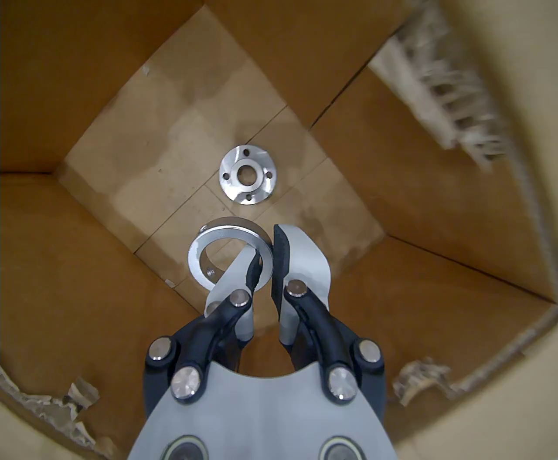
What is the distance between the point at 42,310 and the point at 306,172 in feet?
0.768

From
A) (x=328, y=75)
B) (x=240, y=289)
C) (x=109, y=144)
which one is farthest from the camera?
(x=109, y=144)

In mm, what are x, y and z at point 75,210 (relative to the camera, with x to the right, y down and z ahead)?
(-196, -20, 204)

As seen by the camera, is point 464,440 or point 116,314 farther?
point 116,314

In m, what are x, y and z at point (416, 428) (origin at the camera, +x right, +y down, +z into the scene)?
(0.074, 0.102, 0.102)

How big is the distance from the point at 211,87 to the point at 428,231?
0.736 ft

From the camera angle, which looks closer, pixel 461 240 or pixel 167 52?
pixel 461 240

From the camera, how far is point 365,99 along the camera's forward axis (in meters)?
0.102

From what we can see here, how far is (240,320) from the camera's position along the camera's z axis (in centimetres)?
7.9

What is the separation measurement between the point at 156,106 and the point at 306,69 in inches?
5.96

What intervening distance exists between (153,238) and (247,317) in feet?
0.626

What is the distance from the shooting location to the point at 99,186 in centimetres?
21.2

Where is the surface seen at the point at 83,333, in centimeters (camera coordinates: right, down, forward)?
(-13.1, 7.2, 14.2)

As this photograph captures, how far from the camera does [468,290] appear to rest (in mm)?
129

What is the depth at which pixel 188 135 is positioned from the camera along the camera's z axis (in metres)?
0.205

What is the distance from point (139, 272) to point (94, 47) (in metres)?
0.194

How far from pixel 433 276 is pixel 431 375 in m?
0.073

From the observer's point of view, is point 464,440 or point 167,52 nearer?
point 464,440

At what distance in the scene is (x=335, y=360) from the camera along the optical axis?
2.38 inches

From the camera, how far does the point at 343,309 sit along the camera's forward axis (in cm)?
20.8

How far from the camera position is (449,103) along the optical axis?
0.225 feet

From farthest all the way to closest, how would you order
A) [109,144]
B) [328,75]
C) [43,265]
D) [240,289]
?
[109,144]
[43,265]
[328,75]
[240,289]

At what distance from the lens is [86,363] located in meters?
0.131
